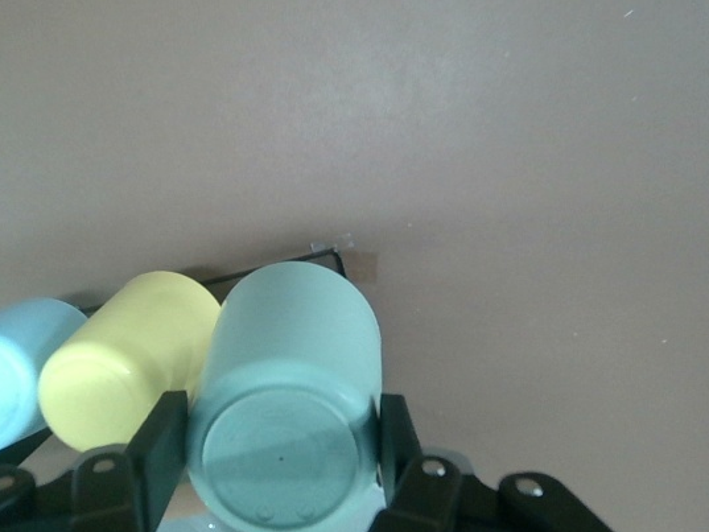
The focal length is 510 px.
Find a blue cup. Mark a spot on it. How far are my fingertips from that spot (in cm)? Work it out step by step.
Where the fingertips would meet: pixel (286, 419), depth ≈ 16.4 cm
Blue cup: pixel (283, 438), depth ≈ 14.4 cm
Forward = object depth - fingertip depth = 14.4 - 16.4 = -2.0 cm
Right of the fingertips ≈ 0.0 cm
Down from the fingertips ≈ -0.2 cm
Total distance = sqrt(forward^2 + right^2 + down^2) = sqrt((-2.0)^2 + 0.0^2 + (-0.2)^2) = 2.0 cm
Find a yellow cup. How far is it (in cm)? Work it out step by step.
Location: (141, 346)
Opposite edges: (59, 436), (209, 292)
Apparent size = sqrt((209 - 59)^2 + (436 - 292)^2) = 208 px
True size ≈ 10.3 cm
Depth = focal length * true size / apparent size = 510 * 10.3 / 208 = 25.3 cm
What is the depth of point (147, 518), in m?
0.121
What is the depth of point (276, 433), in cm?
14.4
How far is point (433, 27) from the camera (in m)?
0.351
